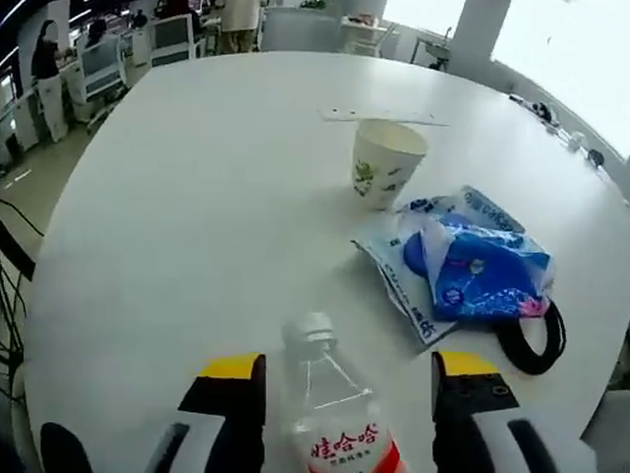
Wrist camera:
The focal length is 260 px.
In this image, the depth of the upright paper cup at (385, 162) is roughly 9 inches.
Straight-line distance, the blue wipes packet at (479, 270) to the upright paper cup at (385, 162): 5 inches.
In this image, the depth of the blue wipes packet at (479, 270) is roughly 9 inches.
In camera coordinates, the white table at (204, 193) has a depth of 10 inches.
